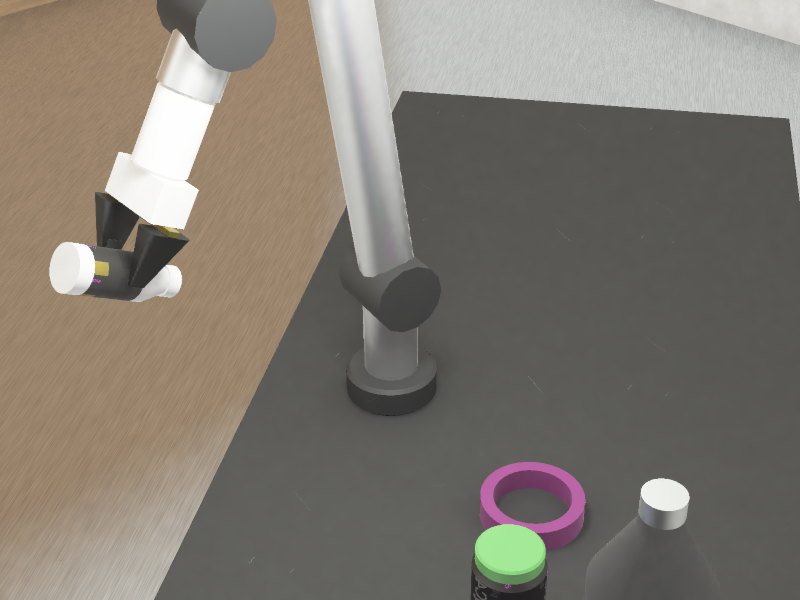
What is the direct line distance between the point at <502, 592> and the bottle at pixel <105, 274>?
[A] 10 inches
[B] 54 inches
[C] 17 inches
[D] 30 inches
C
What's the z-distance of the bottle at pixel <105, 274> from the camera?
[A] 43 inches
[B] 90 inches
A
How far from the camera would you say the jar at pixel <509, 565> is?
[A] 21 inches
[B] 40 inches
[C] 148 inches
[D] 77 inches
B
